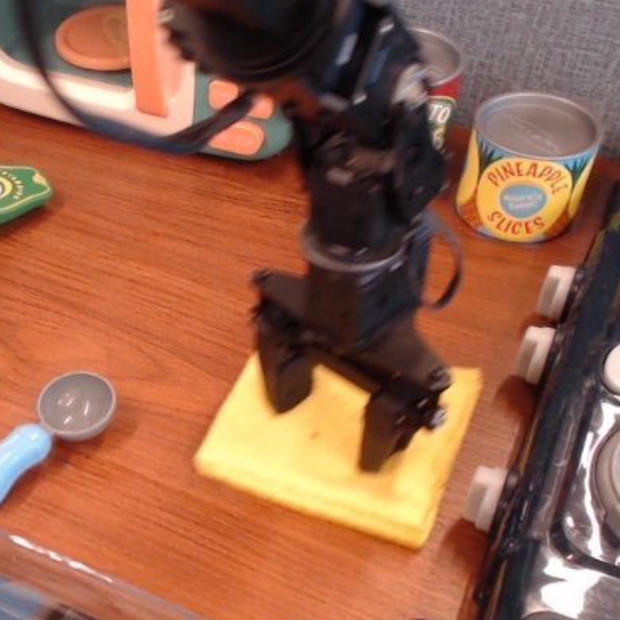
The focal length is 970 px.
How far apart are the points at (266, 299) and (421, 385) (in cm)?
8.5
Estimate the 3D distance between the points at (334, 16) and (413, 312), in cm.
18.7
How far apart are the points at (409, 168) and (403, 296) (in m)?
0.07
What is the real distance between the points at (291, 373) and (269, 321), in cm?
3.1
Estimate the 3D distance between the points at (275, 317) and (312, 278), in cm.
4.5
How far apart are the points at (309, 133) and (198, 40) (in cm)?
10.3
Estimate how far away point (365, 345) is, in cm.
39.6
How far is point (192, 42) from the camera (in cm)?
27.7
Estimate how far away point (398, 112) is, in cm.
31.0
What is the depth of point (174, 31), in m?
0.27
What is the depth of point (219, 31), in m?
0.25
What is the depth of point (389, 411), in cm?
39.4
